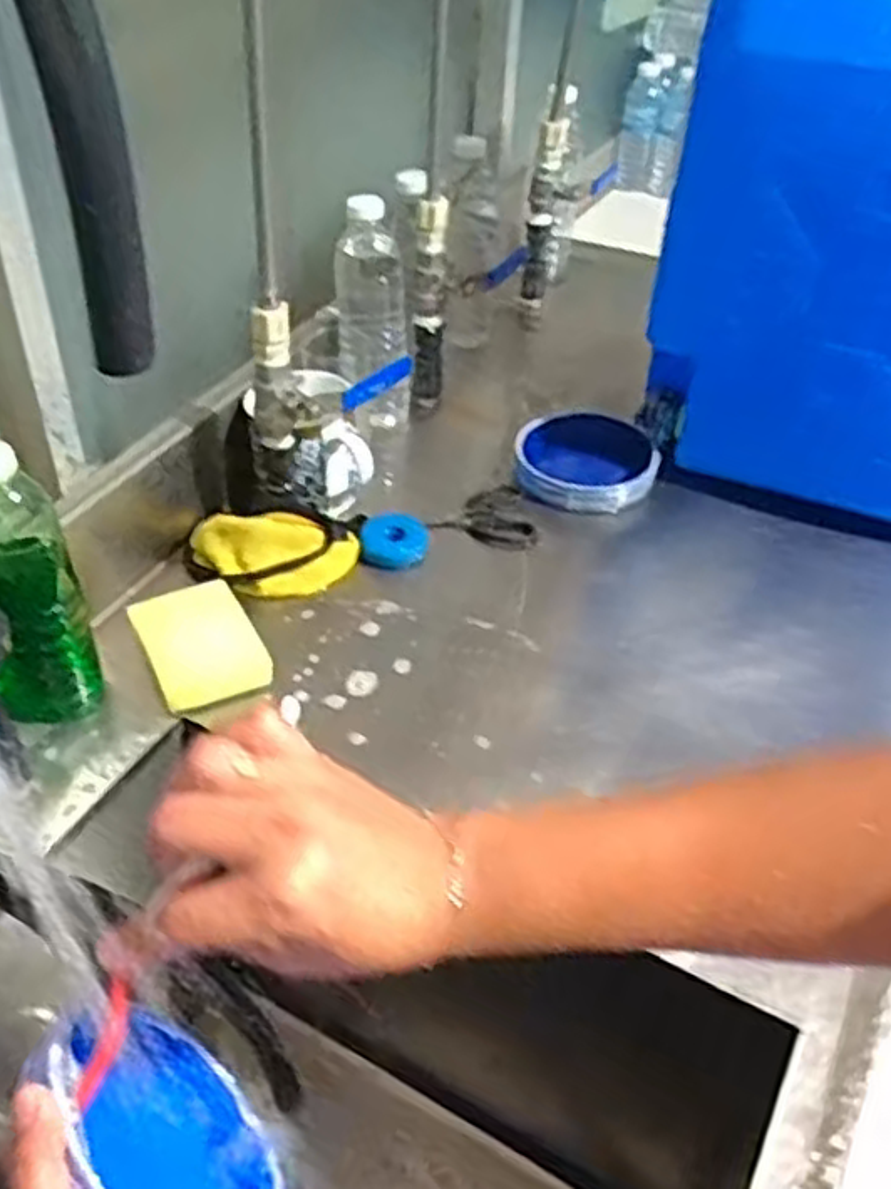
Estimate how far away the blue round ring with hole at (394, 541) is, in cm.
83.6
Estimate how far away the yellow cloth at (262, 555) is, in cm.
81.3
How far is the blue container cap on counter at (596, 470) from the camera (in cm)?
90.4
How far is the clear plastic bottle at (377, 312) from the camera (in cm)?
91.3
